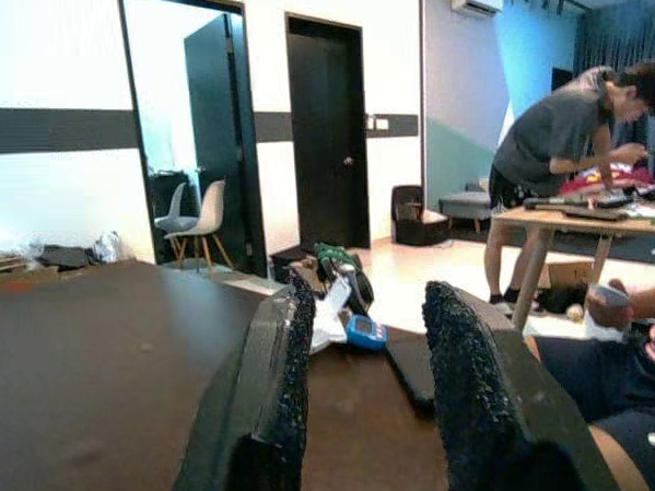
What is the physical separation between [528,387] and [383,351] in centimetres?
51.2

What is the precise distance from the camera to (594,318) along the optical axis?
2.958 ft

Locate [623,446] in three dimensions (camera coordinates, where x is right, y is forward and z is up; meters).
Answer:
(0.419, 0.619, -0.285)

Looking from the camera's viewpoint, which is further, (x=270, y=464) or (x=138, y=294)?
(x=138, y=294)

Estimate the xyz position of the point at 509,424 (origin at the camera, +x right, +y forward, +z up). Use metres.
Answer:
(0.028, 0.067, -0.027)

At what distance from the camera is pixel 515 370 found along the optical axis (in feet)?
0.245

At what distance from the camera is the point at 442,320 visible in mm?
100

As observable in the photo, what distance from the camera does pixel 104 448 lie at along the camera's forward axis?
0.415 m

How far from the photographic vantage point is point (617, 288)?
2.928ft

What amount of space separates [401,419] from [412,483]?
8.5 cm

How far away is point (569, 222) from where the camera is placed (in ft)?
3.958

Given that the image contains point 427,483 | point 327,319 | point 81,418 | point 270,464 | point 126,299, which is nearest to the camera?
point 270,464

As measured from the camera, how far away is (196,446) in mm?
68

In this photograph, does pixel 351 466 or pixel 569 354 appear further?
pixel 569 354

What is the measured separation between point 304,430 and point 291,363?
0.52 inches

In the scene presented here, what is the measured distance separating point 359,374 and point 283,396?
1.532 feet

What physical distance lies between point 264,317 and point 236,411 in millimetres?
24

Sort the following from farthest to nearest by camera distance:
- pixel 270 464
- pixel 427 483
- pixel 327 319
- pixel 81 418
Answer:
pixel 327 319 > pixel 81 418 > pixel 427 483 > pixel 270 464

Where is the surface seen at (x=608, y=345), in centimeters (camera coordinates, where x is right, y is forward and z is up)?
(56.7, 88.1, -20.1)

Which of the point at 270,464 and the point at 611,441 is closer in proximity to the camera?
the point at 270,464

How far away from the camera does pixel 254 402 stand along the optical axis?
0.229ft

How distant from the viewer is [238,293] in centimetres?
85.4

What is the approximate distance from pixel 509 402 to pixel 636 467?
710 mm
